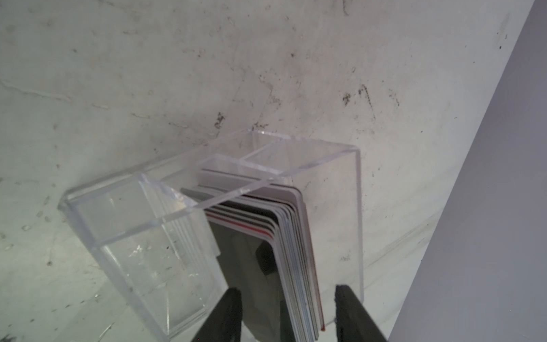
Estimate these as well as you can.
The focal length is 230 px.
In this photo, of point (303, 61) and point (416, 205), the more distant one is point (416, 205).
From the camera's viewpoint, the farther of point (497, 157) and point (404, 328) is point (404, 328).
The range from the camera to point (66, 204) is 10.6 centimeters.
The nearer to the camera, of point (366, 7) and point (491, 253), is point (366, 7).
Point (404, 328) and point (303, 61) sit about 48.6 centimeters from each other.
